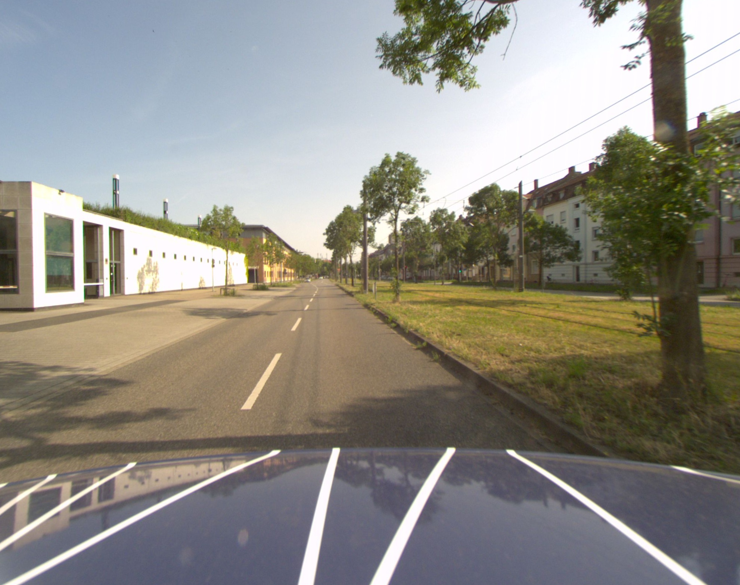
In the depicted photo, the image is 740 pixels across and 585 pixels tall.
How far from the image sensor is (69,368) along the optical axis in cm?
612

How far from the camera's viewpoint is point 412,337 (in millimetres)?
8391

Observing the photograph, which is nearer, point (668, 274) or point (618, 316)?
point (668, 274)

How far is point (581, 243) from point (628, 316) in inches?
1438

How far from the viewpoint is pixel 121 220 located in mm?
22980

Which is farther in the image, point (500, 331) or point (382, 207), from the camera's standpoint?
point (382, 207)

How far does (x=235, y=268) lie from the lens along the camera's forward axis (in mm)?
53801

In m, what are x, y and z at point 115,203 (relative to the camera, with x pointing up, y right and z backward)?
(6.96, -19.97, -24.39)

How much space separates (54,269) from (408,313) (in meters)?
15.8

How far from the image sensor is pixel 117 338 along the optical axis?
29.9ft

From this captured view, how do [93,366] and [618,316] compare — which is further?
[618,316]

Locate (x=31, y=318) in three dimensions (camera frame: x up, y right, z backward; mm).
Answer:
(-1018, -13292, -12064)

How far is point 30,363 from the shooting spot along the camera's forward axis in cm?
635

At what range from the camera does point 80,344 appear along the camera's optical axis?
8.07 metres

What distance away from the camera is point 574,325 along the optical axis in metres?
10.1

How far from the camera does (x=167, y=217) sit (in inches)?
1189

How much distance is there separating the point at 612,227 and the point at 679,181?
22.6 inches

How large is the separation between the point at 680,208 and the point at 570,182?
200 ft

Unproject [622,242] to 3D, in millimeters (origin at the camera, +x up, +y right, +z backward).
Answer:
(457, 2223, -3272)

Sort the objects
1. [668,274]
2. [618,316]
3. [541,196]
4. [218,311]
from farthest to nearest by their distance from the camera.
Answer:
[541,196]
[218,311]
[618,316]
[668,274]

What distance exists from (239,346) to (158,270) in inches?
1003

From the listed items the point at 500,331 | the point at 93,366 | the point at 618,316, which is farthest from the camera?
the point at 618,316

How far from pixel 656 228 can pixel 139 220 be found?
31.7 meters
